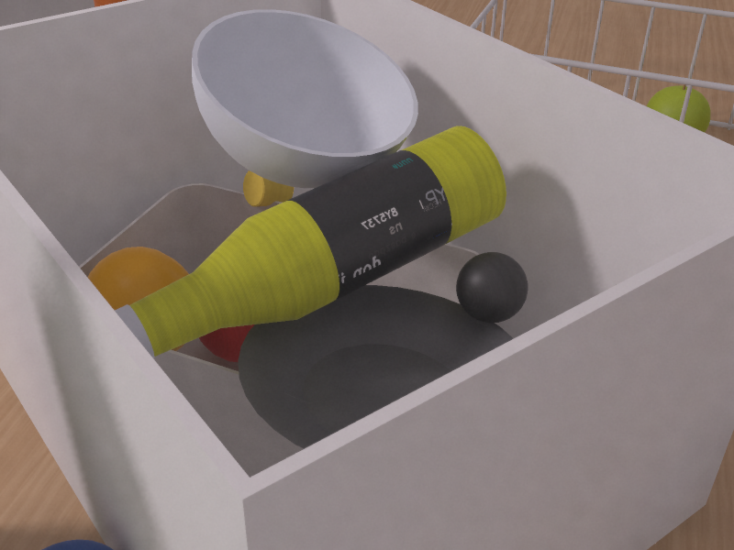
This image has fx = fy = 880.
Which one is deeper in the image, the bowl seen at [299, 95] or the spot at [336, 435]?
bowl seen at [299, 95]
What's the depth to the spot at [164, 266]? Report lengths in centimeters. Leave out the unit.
53.9
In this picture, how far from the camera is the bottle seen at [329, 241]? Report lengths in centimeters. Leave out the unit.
45.0
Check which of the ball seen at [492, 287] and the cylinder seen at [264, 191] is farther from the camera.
cylinder
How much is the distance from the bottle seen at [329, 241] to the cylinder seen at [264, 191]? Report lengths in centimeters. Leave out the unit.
17.8
